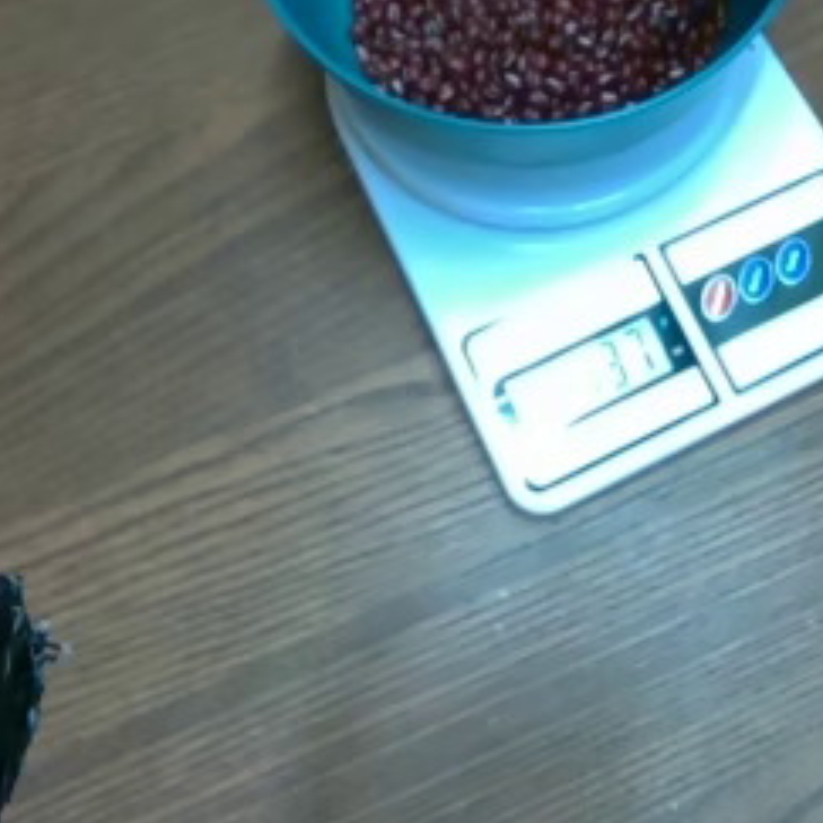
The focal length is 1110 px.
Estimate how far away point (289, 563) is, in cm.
35.3
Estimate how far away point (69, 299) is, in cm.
38.6
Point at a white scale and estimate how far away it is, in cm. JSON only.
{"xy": [655, 282], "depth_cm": 36.7}
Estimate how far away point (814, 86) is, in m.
0.418
